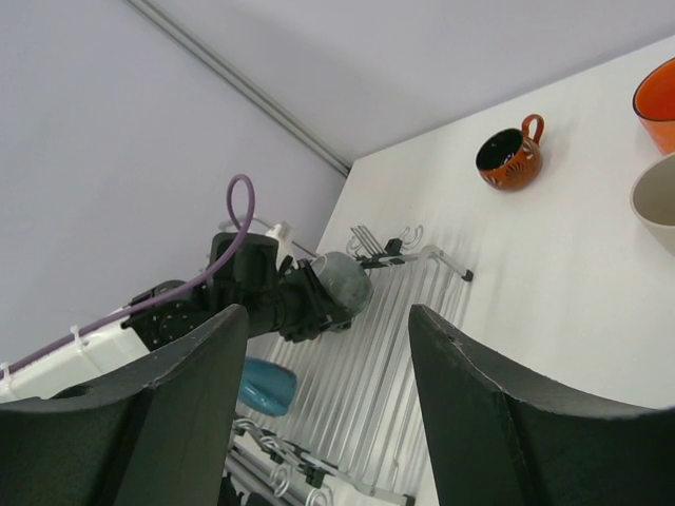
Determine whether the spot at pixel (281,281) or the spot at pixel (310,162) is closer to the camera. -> Pretty sure it's the spot at pixel (281,281).
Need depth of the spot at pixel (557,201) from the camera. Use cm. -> 53.1 centimetres.
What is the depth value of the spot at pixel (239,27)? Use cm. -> That's 80.0 centimetres.
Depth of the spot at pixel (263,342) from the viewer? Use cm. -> Roughly 90.7 centimetres from the viewpoint.
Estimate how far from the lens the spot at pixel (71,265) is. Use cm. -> Looks like 73.1 centimetres.
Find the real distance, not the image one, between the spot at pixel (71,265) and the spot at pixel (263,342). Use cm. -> That's roughly 39.8 centimetres.
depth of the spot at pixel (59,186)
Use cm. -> Close to 72.8 centimetres.
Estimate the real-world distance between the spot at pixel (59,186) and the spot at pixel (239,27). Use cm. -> My estimate is 44.8 centimetres.
